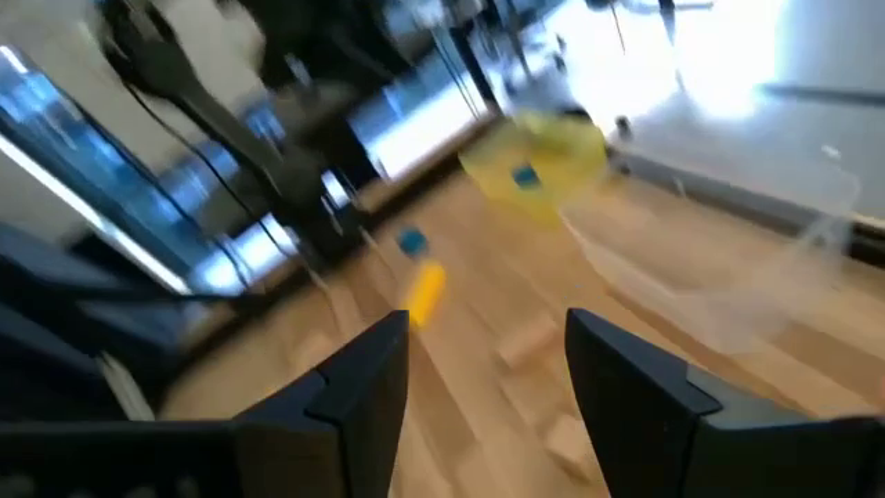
**Question:** What is the current distance between the fingertips and the plain light wood cube @ 535,336 (cm)?
**Answer:** 33.1 centimetres.

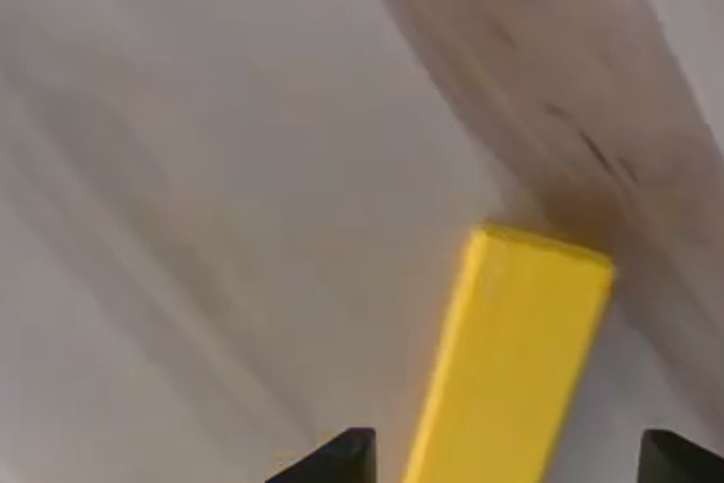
**Question:** What is the current distance between the fingertips and the yellow block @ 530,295 (cm)?
**Answer:** 4.1 centimetres.

